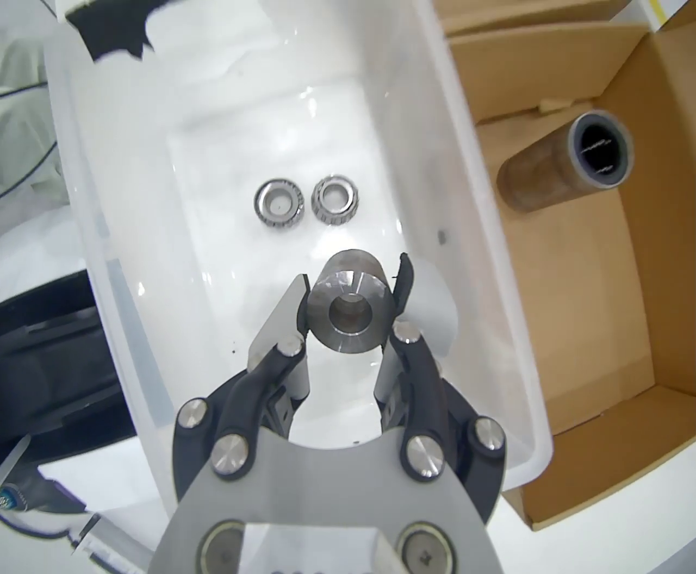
The distance of the dark cylindrical metal sleeve seen at (578, 144) from the small silver bushing seen at (341, 293) is about 17.3 centimetres.
The distance from the camera to the dark cylindrical metal sleeve seen at (578, 144) is 14.6 centimetres.
The steel bushing seen at (334, 198) measures 3.6 centimetres across.
